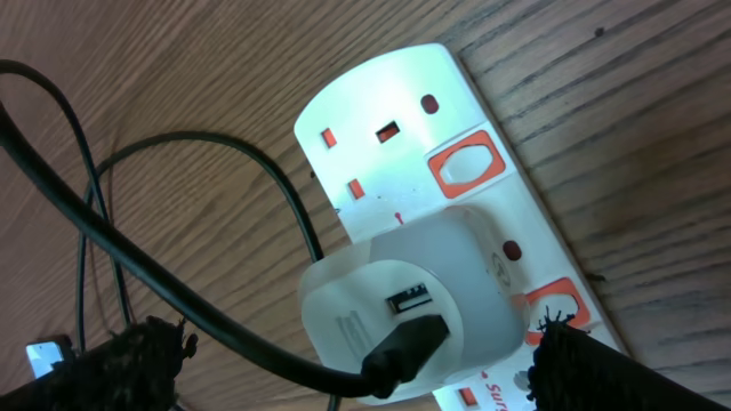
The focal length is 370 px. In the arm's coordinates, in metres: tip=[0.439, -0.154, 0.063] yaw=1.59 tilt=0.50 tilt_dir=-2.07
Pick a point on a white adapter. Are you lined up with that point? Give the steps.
White adapter: pixel (400, 287)
Spot straight below the gripper: (361, 339)
Error right in the image ≈ 0.006 m
Error up in the image ≈ 0.011 m
Image right, in the arm's axes = (cos(yaw), sin(yaw)) = (cos(1.59), sin(1.59)) = (-0.019, 1.000)
Image up, in the arm's axes = (-sin(yaw), cos(yaw)) = (-1.000, -0.019)
Move = error right * image right + error up * image up = 0.006 * (-0.019, 1.000) + 0.011 * (-1.000, -0.019) = (-0.011, 0.006) m
Goal = tip + move = (0.439, -0.154) + (-0.011, 0.006) = (0.428, -0.148) m
Length of the move = sqrt((-0.011)^2 + 0.006^2) = 0.013 m
Lined up (within 0.02 m)? 0.013 < 0.02, so yes
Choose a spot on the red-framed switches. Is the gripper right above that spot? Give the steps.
Red-framed switches: pixel (467, 170)
Spot straight below the gripper: (361, 339)
Error right in the image ≈ 0.016 m
Error up in the image ≈ 0.040 m
Image right, in the arm's axes = (cos(yaw), sin(yaw)) = (cos(1.59), sin(1.59)) = (-0.019, 1.000)
Image up, in the arm's axes = (-sin(yaw), cos(yaw)) = (-1.000, -0.019)
Move = error right * image right + error up * image up = 0.016 * (-0.019, 1.000) + 0.040 * (-1.000, -0.019) = (-0.040, 0.015) m
Goal = tip + move = (0.439, -0.154) + (-0.040, 0.015) = (0.399, -0.139) m
Length of the move = sqrt((-0.040)^2 + 0.015^2) = 0.043 m
Lined up (within 0.02 m)? 0.043 >= 0.02, so no
